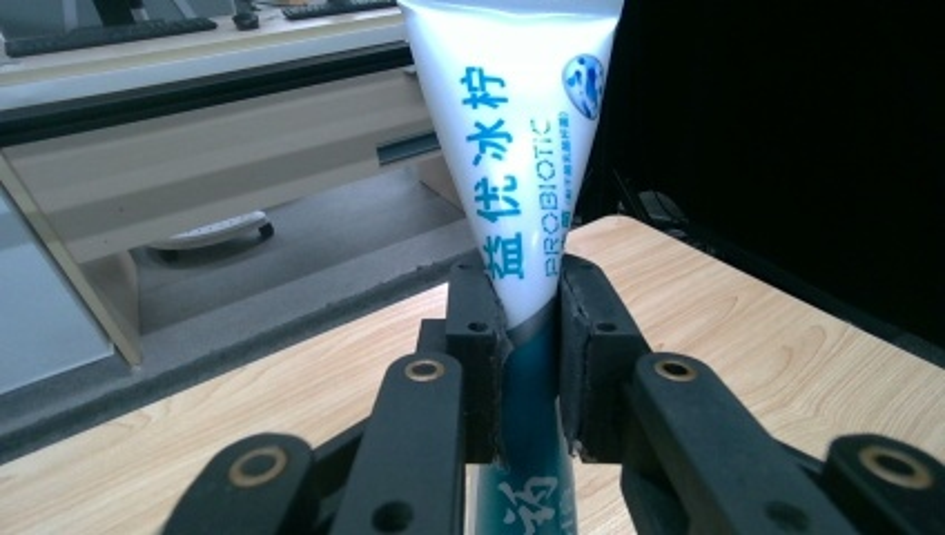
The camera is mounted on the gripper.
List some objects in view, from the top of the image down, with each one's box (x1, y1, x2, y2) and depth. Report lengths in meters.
- white office desk: [0, 9, 432, 363]; 1.117 m
- black computer mouse: [232, 11, 259, 31]; 1.215 m
- black keyboard: [4, 18, 216, 58]; 1.159 m

